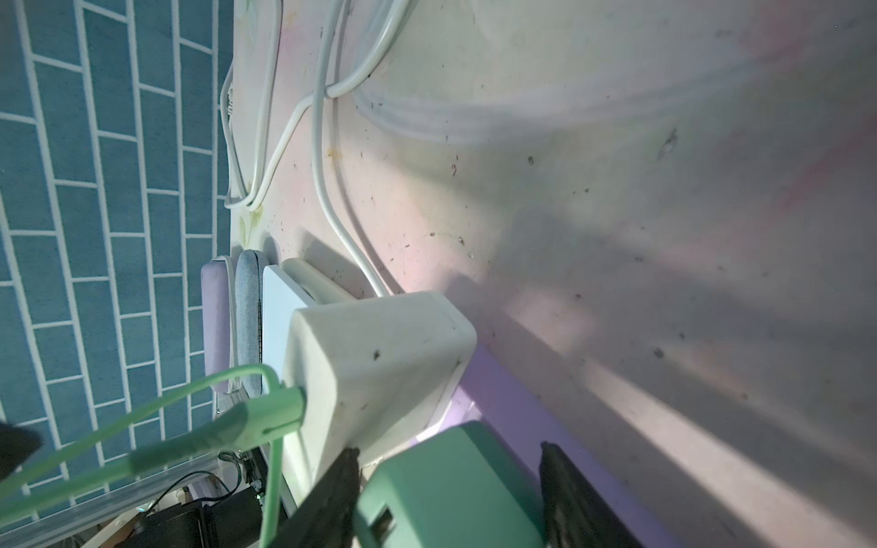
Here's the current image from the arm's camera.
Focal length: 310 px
Along the direction of approach, how far does the square white charger block located at (376, 356) lie ahead of the tips?
The square white charger block located at (376, 356): 7 mm.
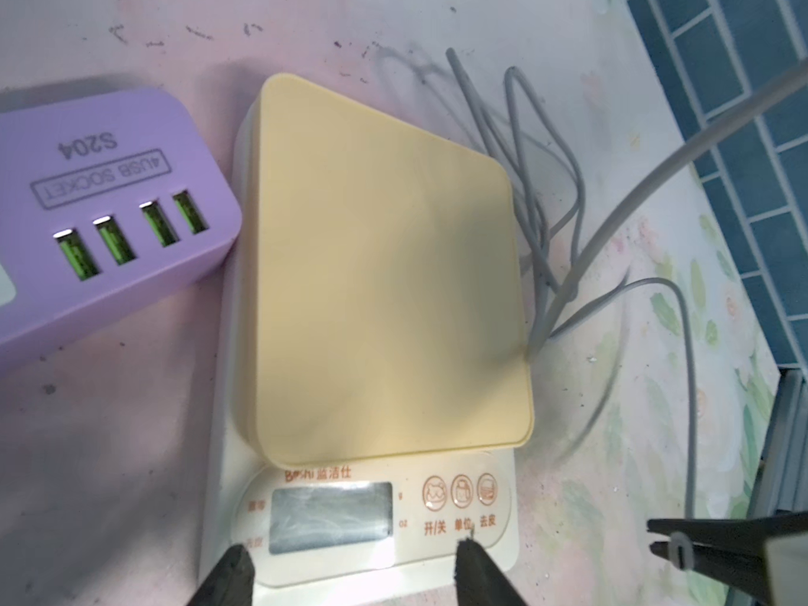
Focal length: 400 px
Along the direction of approach, how far does the purple power strip located at (68, 163) lie ahead of the tips?
The purple power strip located at (68, 163): 50 mm.
